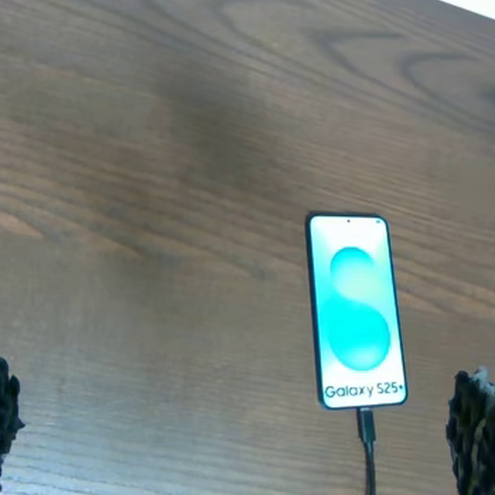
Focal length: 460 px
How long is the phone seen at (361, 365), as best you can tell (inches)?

6.2 inches.

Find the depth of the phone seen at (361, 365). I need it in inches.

14.5 inches.

